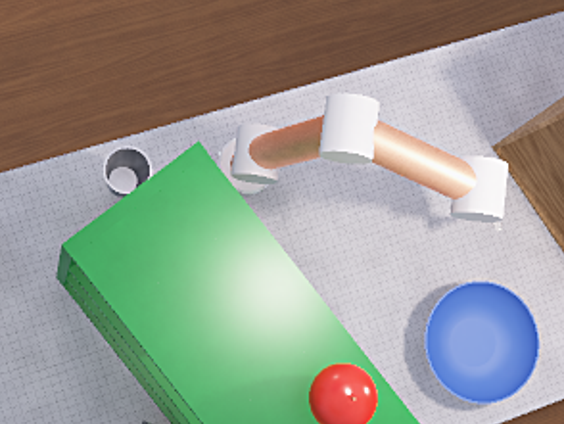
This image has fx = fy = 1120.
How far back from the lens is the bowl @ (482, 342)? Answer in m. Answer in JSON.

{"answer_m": 1.71}

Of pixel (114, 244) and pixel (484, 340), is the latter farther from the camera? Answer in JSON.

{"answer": true}

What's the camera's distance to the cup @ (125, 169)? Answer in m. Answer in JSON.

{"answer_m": 1.63}

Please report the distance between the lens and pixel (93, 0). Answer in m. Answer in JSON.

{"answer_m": 2.33}

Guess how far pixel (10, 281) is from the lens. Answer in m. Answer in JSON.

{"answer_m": 1.58}

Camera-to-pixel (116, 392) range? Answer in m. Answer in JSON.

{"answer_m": 1.59}

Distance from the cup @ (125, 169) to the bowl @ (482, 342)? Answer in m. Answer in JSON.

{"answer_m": 0.60}

